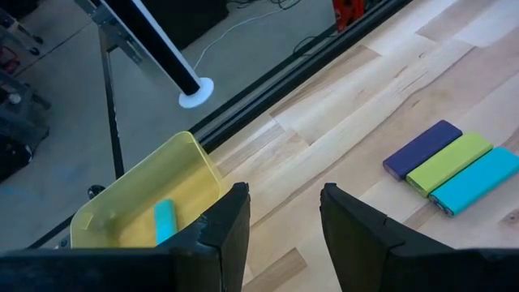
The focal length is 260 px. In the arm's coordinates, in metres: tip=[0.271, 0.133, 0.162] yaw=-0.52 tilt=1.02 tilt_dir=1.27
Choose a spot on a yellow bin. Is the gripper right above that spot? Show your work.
Yellow bin: at (175, 175)
Going straight down, the gripper lands at: (337, 275)
Error right in the picture: about -0.198 m
Error up in the picture: about 0.137 m
Picture right, in the arm's axes = (cos(yaw), sin(yaw)) = (cos(-0.52), sin(-0.52)) = (0.868, -0.497)
Picture up, in the arm's axes = (-sin(yaw), cos(yaw)) = (0.497, 0.868)
Move = error right * picture right + error up * picture up = -0.198 * (0.868, -0.497) + 0.137 * (0.497, 0.868) = (-0.104, 0.217) m
New position = tip + move = (0.271, 0.133) + (-0.104, 0.217) = (0.167, 0.350) m
Distance to move = sqrt((-0.104)^2 + 0.217^2) = 0.241 m
Lined up (within 0.02 m)? 0.241 >= 0.02, so no
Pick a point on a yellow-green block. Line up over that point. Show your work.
Yellow-green block: at (462, 152)
Going straight down, the gripper lands at: (337, 275)
Error right in the picture: about 0.133 m
Error up in the picture: about 0.092 m
Picture right, in the arm's axes = (cos(yaw), sin(yaw)) = (cos(-0.52), sin(-0.52)) = (0.868, -0.497)
Picture up, in the arm's axes = (-sin(yaw), cos(yaw)) = (0.497, 0.868)
Move = error right * picture right + error up * picture up = 0.133 * (0.868, -0.497) + 0.092 * (0.497, 0.868) = (0.161, 0.014) m
New position = tip + move = (0.271, 0.133) + (0.161, 0.014) = (0.432, 0.147) m
Distance to move = sqrt(0.161^2 + 0.014^2) = 0.162 m
Lined up before moving (within 0.02 m)? 0.162 >= 0.02, so no
